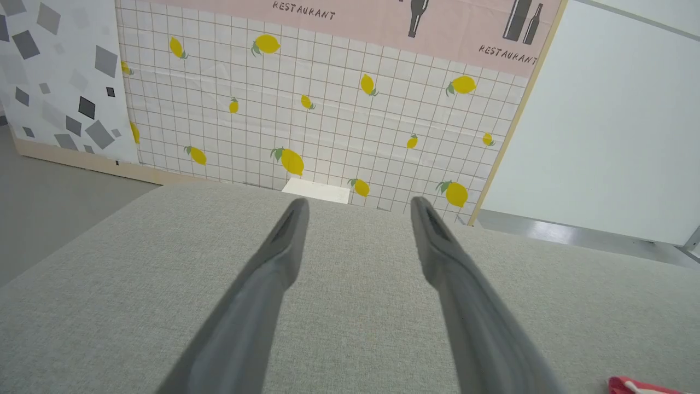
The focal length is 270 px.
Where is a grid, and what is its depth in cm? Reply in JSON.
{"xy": [348, 135], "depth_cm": 89.3}
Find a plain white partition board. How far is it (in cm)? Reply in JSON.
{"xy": [599, 173], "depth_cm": 107.0}
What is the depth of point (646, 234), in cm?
118.2
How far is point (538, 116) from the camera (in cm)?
99.2
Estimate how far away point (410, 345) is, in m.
0.23
